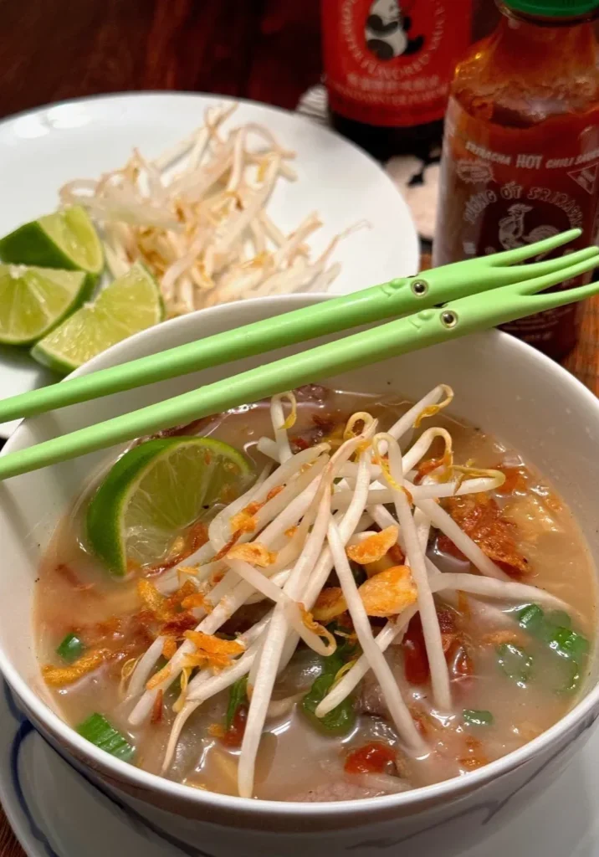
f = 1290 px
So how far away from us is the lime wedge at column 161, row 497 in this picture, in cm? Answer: 36.0 cm
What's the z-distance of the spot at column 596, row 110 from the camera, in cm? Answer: 39.1 cm
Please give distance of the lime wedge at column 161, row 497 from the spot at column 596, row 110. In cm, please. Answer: 17.6 cm
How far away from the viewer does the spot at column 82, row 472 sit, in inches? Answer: 14.3 in
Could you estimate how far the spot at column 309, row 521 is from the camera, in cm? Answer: 33.4 cm
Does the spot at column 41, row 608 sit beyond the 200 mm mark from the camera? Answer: Yes
